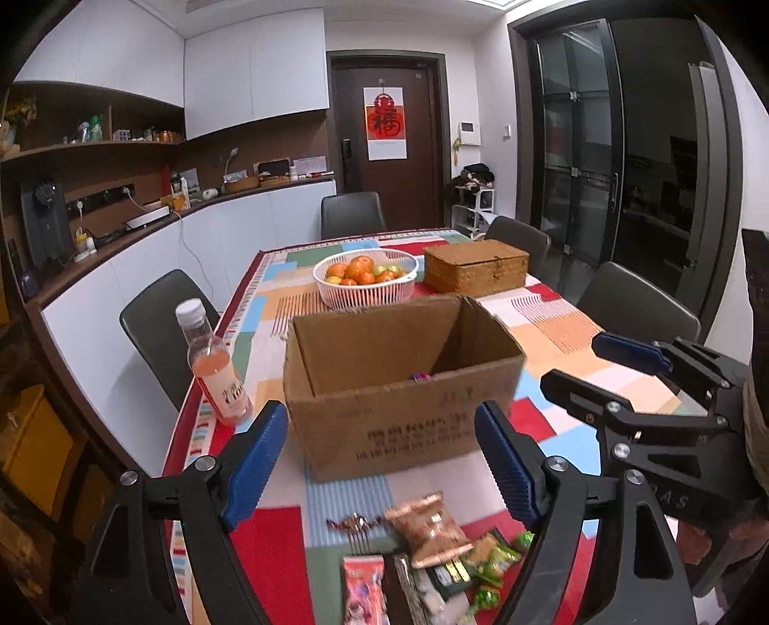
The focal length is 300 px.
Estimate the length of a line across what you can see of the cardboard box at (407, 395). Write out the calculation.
Actual span ≈ 20.0 cm
Endpoints: (393, 304), (418, 465)
Span in the image = √((418 - 393)² + (465 - 304)²) = 163 px
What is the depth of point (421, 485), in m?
0.31
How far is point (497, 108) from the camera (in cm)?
168.1
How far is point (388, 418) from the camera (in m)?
0.27
